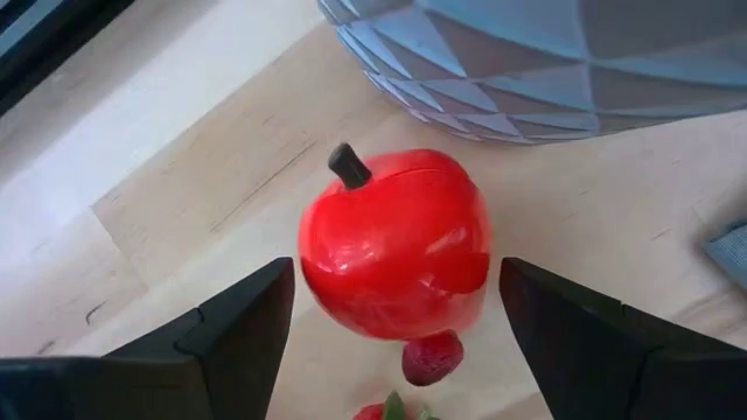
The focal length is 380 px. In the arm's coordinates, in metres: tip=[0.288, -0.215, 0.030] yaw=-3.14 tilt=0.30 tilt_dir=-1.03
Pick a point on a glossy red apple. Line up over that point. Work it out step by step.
Glossy red apple: pixel (395, 259)
Going straight down, the gripper lands at: (408, 272)
Error right in the picture ~ -0.002 m
Error up in the picture ~ 0.010 m
Picture right, in the arm's axes = (cos(yaw), sin(yaw)) = (cos(-3.14), sin(-3.14)) = (-1.000, -0.002)
Picture up, in the arm's axes = (-sin(yaw), cos(yaw)) = (0.002, -1.000)
Move = error right * picture right + error up * picture up = -0.002 * (-1.000, -0.002) + 0.010 * (0.002, -1.000) = (0.002, -0.010) m
New position = tip + move = (0.288, -0.215) + (0.002, -0.010) = (0.290, -0.225) m
Length of the move = sqrt(0.002**2 + (-0.010)**2) = 0.010 m
Lined up to begin with (within 0.02 m)? 0.010 < 0.02, so yes
